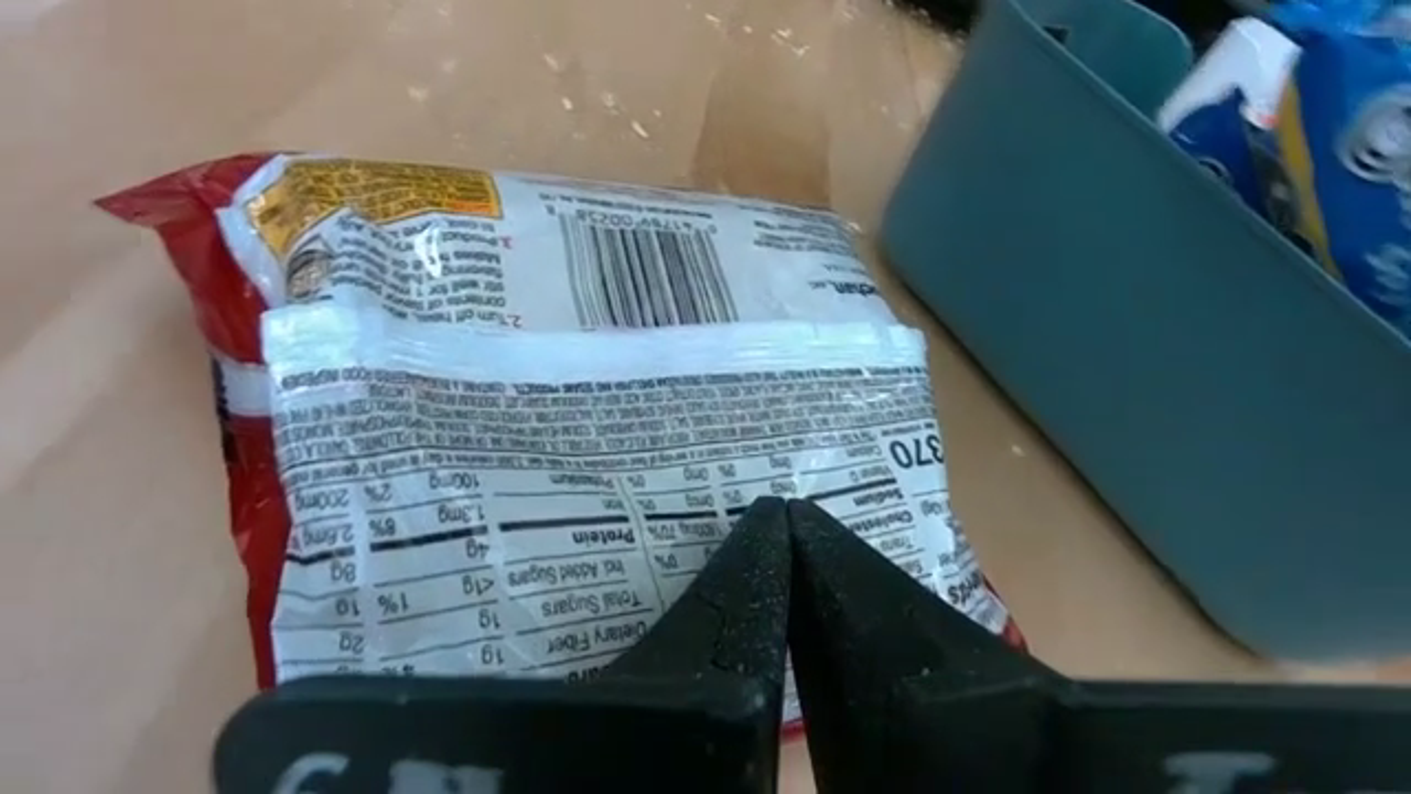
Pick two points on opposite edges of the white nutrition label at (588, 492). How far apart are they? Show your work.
Physical size ≈ 10.7 cm
Edges: (287, 492), (946, 492)
Apparent size = 946 - 287 = 659 px
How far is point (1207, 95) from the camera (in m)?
0.15
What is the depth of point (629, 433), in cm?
11.5
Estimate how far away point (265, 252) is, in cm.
10.9
